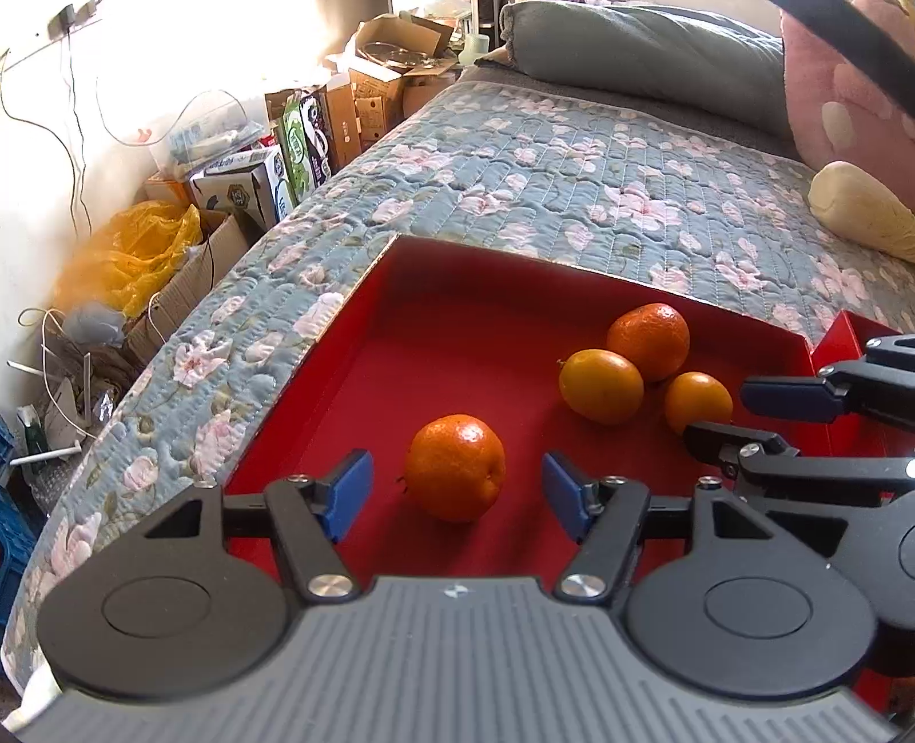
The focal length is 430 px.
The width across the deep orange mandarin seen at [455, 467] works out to 3.6 cm.
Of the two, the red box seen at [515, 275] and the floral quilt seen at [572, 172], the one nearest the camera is the red box.
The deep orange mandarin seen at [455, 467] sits 13.9 cm from the camera.
